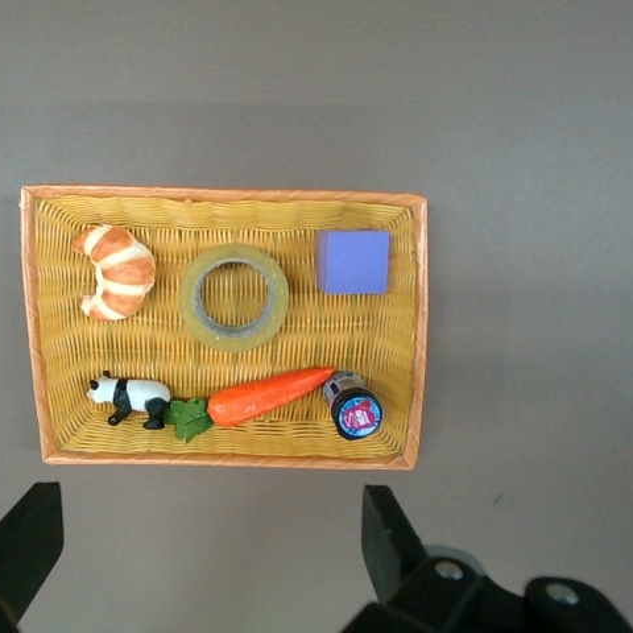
### From the camera's view, to catch the croissant before it topples sideways into the purple block at (354, 261), put the support on its right or left side?
right

### If you ran np.flipud on the photo, which side would the toy panda appear on, right or left?
left

### Gripper yanks the toy panda sideways, camera view: which way does it go, right or left?
right

### From the camera's view, which side of the carrot should you push, left or right, to slide it toward the croissant?
right

